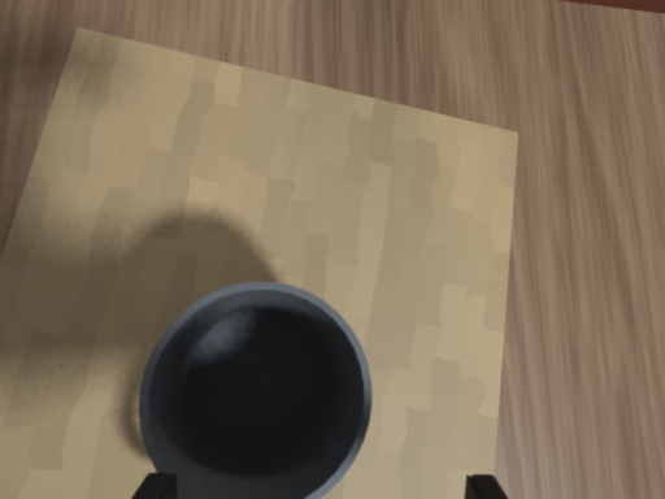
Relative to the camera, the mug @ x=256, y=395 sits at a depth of 25.4 cm.
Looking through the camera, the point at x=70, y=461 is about 23.7 cm away.
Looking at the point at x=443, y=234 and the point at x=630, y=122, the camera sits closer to the point at x=443, y=234.
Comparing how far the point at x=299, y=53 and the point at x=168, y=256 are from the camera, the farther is the point at x=299, y=53.
